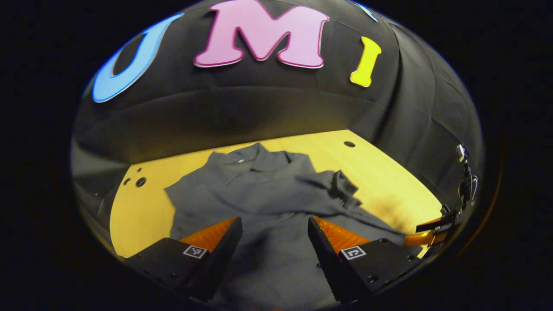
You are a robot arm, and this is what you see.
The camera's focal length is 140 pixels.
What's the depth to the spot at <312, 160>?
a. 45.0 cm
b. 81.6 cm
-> a. 45.0 cm
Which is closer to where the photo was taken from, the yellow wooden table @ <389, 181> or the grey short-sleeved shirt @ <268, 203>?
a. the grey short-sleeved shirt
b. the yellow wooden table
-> a. the grey short-sleeved shirt
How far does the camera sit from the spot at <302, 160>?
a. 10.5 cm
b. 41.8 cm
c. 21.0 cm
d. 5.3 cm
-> b. 41.8 cm
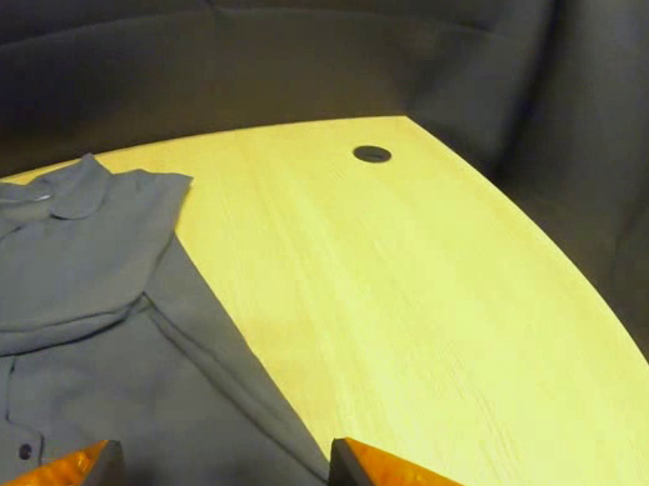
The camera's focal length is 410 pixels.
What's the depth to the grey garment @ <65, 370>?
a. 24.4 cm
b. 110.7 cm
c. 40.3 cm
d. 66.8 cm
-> a. 24.4 cm
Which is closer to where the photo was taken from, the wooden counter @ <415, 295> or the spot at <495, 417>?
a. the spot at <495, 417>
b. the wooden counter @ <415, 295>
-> a. the spot at <495, 417>
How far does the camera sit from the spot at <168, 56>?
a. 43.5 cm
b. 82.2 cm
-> a. 43.5 cm
